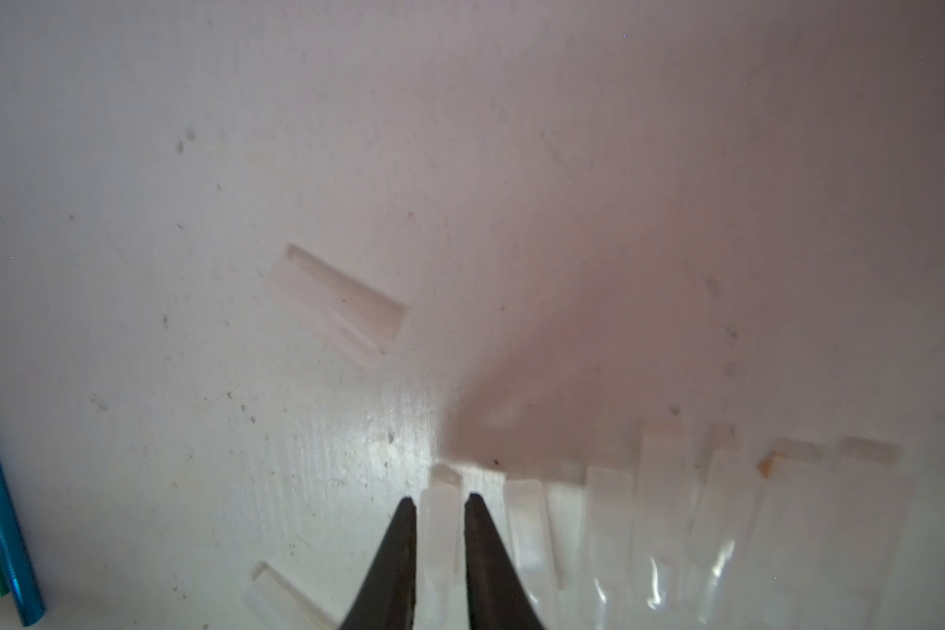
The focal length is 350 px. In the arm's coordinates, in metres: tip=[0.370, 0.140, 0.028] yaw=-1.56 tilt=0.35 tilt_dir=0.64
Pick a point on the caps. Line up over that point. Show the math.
Caps: at (336, 297)
Spot straight below the gripper: (457, 475)
Error right in the picture ≈ -0.037 m
Error up in the picture ≈ 0.052 m
Picture right, in the arm's axes = (cos(yaw), sin(yaw)) = (cos(-1.56), sin(-1.56)) = (0.011, -1.000)
Picture up, in the arm's axes = (-sin(yaw), cos(yaw)) = (1.000, 0.011)
Move = error right × picture right + error up × picture up = -0.037 × (0.011, -1.000) + 0.052 × (1.000, 0.011) = (0.052, 0.038) m
New position = tip + move = (0.370, 0.140) + (0.052, 0.038) = (0.422, 0.178) m
Distance to move = √(0.052² + 0.038²) = 0.064 m
Already lined up (within 0.02 m)? 0.064 ≥ 0.02, so no
